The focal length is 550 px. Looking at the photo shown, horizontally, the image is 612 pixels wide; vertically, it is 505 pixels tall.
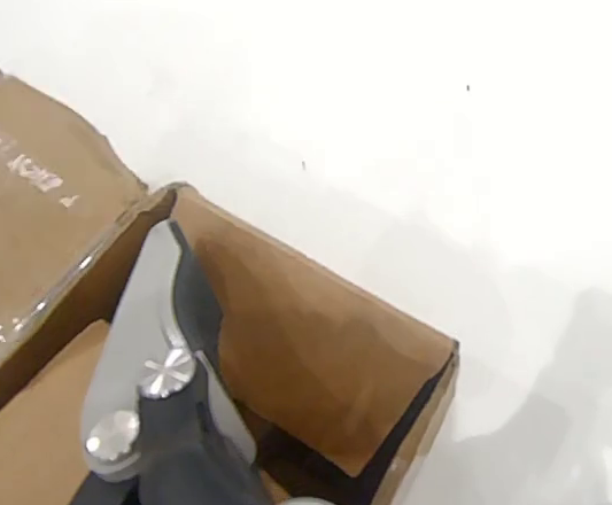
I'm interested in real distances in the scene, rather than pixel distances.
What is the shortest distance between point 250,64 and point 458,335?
0.486 feet

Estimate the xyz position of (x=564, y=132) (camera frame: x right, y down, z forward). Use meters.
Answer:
(0.108, -0.049, 0.209)

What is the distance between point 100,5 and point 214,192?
0.12 m

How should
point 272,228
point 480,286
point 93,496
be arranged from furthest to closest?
point 272,228, point 480,286, point 93,496

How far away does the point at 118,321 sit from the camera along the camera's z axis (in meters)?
0.10

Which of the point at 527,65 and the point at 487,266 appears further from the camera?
the point at 527,65

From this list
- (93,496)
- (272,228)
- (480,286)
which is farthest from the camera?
(272,228)

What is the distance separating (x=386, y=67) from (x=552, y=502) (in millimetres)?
179

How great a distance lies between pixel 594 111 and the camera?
0.21 metres

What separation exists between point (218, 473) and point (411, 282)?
0.14m

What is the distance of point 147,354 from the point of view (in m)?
0.10

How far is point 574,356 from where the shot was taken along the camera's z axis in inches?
7.09

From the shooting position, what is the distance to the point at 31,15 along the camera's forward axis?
0.28 m

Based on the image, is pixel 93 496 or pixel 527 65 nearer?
pixel 93 496

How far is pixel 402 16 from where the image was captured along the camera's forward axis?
0.24m

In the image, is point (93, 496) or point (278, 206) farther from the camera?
point (278, 206)

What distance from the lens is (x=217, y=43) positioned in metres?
0.26

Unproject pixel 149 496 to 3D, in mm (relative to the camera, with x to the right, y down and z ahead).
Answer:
(-19, 31, 80)

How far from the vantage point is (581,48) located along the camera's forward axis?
222 millimetres

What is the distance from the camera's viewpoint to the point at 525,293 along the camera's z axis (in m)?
0.19

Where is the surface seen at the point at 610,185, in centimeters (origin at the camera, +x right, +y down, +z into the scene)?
(12.1, -2.6, 19.8)

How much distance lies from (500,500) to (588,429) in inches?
1.45
